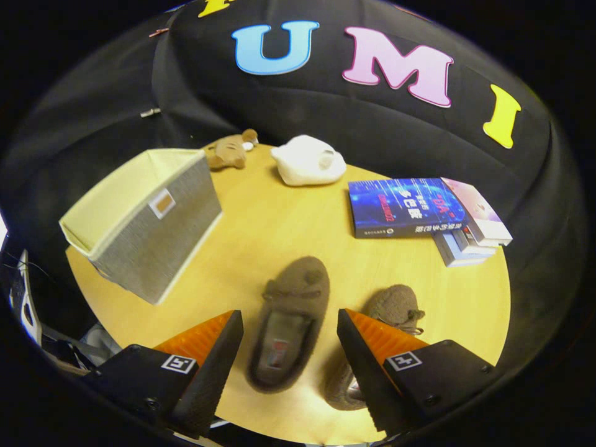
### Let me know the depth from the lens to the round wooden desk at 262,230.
16.4 in

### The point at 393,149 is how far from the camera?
23.6 in

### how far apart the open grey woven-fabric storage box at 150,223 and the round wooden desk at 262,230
8.9 in

